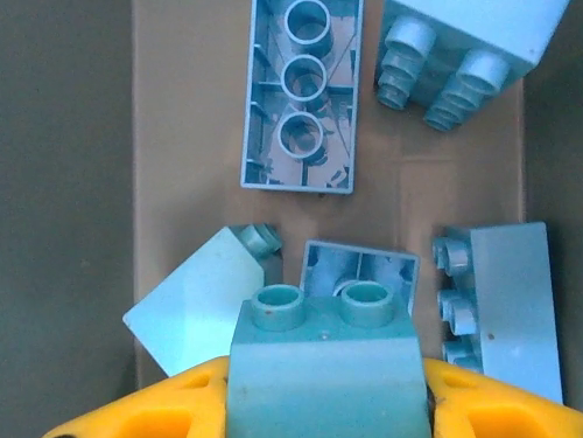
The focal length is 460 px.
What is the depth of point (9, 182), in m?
0.094
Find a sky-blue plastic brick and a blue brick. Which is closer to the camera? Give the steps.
Sky-blue plastic brick: pixel (328, 400), depth ≈ 6.9 cm
Blue brick: pixel (332, 265), depth ≈ 13.3 cm
Depths: 6.9 < 13.3
Closer: sky-blue plastic brick
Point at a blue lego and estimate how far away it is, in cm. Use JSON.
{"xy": [307, 2], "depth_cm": 12.7}
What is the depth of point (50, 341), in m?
0.106
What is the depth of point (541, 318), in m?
0.115
